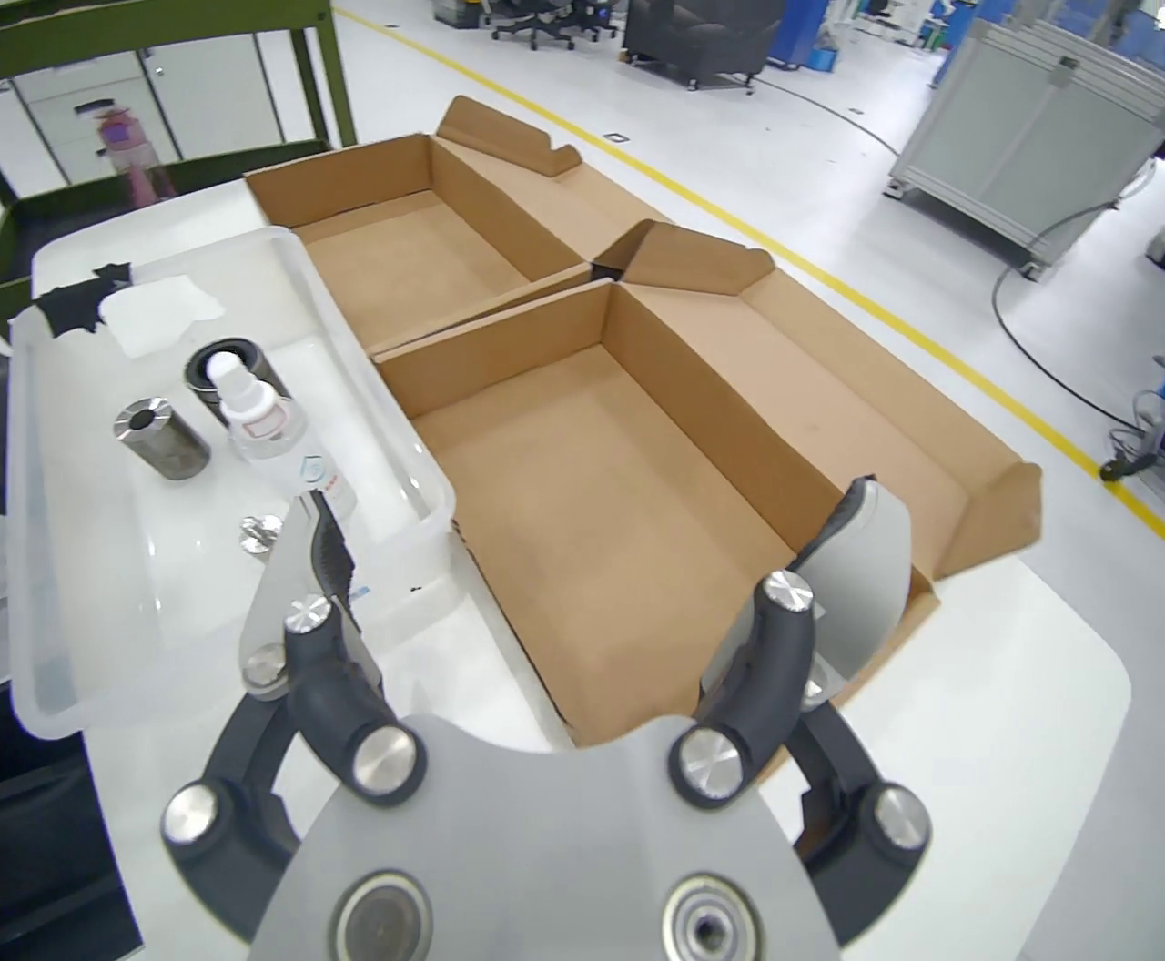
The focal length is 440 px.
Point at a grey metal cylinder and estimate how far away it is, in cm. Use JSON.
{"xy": [160, 437], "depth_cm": 28.4}
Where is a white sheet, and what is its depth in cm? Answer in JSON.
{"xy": [160, 316], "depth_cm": 32.0}
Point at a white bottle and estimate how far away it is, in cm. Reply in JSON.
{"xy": [274, 421], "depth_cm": 22.6}
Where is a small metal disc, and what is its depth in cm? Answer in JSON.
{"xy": [258, 531], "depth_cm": 24.8}
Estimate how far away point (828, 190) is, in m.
2.230
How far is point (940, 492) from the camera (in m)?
0.343
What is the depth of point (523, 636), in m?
0.274
